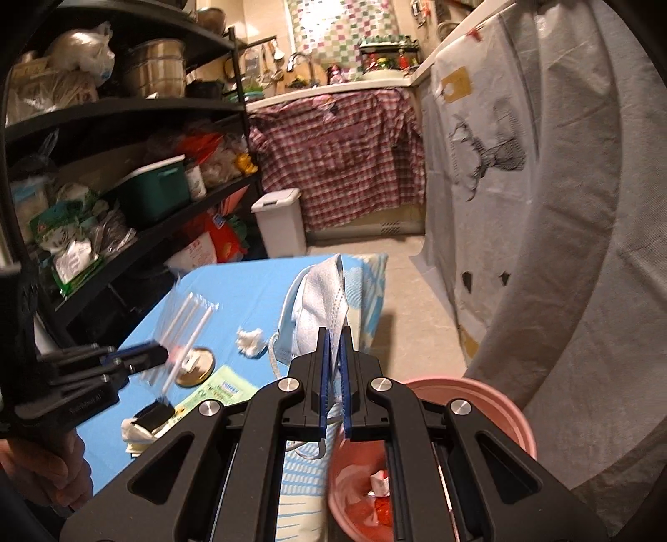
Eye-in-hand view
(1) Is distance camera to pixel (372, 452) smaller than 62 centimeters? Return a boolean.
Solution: True
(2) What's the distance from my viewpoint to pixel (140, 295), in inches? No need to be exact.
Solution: 25
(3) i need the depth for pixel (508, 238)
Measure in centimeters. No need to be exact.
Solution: 37
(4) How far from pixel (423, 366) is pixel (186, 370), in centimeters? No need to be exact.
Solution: 59
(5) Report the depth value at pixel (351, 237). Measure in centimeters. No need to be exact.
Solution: 141
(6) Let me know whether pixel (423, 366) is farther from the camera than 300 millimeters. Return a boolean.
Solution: True
